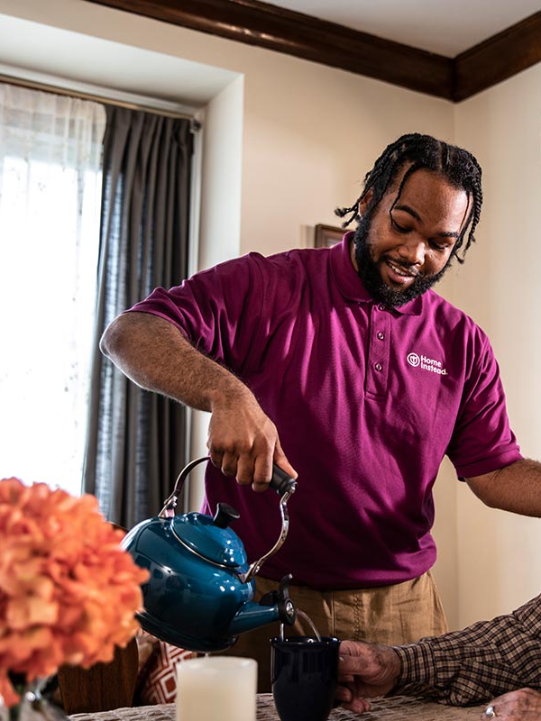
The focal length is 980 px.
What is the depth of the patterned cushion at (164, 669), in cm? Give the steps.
Edges: (144, 634), (144, 705)
Real size ≈ 19.3 cm
Apparent size = 705 − 634 = 71 px
Depth = focal length × real size ÷ apparent size = 980 × 19.3 ÷ 71 = 266.4 cm
